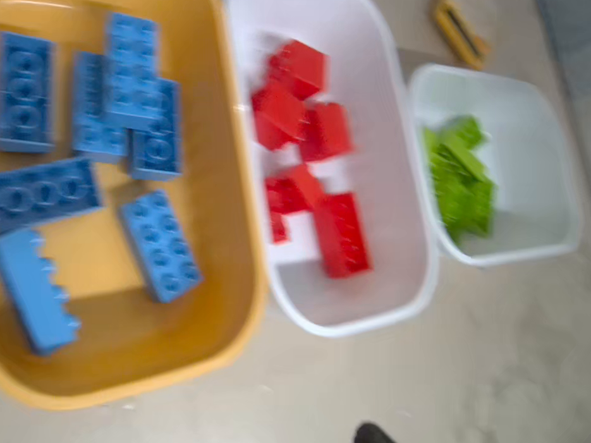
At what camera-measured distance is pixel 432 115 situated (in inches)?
20.36

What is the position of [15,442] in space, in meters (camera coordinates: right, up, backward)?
(-0.154, -0.117, -0.206)

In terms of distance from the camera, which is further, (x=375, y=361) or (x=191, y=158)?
(x=375, y=361)

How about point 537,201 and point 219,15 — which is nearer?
point 219,15

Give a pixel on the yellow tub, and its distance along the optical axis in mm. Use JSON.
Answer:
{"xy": [109, 390], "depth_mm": 186}

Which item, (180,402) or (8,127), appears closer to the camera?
(8,127)

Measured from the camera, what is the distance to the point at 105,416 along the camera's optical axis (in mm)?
242

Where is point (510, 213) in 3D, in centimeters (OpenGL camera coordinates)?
(22.8, 1.0, -57.2)

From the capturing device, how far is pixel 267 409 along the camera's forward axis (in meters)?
0.324

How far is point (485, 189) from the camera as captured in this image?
1.710 ft

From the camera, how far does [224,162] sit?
271mm

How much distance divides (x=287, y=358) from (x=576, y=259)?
0.501 metres

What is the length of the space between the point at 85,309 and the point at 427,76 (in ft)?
1.121

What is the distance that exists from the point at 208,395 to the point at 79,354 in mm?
99

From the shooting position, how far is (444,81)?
1.476ft

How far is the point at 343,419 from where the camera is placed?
373 mm

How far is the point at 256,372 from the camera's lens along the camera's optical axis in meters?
0.323

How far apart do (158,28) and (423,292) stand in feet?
0.875
